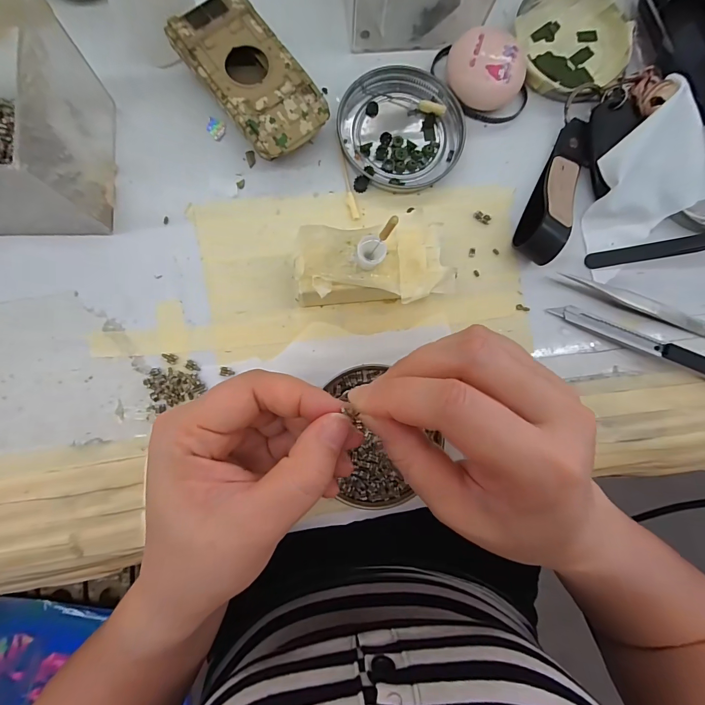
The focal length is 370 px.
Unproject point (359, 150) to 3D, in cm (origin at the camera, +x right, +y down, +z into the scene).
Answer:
(0.5, -12.9, 23.5)

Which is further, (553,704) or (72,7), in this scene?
(72,7)

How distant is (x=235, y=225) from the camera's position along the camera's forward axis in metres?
0.226

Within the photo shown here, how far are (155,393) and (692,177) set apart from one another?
1.169 feet

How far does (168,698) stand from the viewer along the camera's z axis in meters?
0.210

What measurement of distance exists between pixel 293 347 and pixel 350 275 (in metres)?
0.057

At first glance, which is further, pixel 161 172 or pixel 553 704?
pixel 161 172

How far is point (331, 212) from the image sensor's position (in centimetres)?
23.1

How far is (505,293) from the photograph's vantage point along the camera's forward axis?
0.235 m

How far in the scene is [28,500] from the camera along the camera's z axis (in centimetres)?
19.8

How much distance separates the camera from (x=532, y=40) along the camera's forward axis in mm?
250

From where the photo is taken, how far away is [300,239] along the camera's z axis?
7.29 inches

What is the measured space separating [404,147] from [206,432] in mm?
207

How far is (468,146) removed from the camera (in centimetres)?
24.3

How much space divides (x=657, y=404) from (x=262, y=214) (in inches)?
10.73

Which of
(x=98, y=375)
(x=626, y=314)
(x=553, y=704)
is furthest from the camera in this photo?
(x=626, y=314)

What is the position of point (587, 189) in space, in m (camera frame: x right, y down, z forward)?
(0.152, -0.106, 0.239)

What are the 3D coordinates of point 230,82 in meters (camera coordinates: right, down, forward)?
(-0.069, -0.153, 0.209)

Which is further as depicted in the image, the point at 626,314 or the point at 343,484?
the point at 626,314

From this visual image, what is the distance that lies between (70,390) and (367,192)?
21.2 cm

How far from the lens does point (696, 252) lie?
245 mm

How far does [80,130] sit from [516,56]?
268 millimetres

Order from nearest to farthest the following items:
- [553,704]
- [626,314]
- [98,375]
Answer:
[553,704], [98,375], [626,314]
